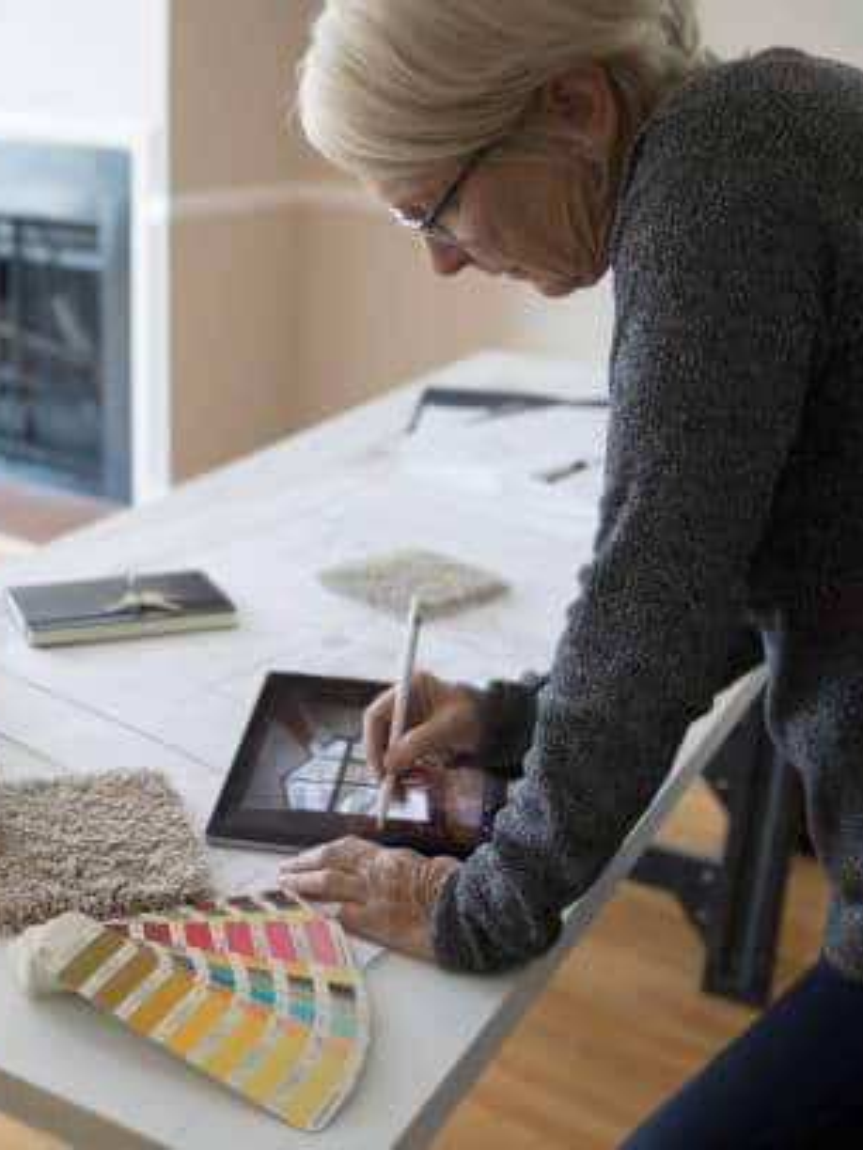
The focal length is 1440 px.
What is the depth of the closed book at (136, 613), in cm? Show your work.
Endpoints: (16, 618), (227, 595)
Physical size: about 18.8 cm
Size in the image = sqrt((227 - 16)^2 + (618 - 595)^2) = 212 px
Depth = focal length * physical size / size in the image = 1440 * 18.8 / 212 = 127.7 cm
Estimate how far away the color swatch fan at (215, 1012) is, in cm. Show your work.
Endpoints: (31, 926), (353, 1095)
Physical size: about 20.0 cm
Size in the image = sqrt((353 - 31)^2 + (1095 - 926)^2) = 364 px
Depth = focal length * physical size / size in the image = 1440 * 20.0 / 364 = 79.1 cm
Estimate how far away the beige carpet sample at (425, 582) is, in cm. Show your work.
Endpoints: (320, 582), (508, 582)
Physical size: about 17.8 cm
Size in the image = 508 - 320 = 188 px
Depth = focal length * physical size / size in the image = 1440 * 17.8 / 188 = 136.3 cm
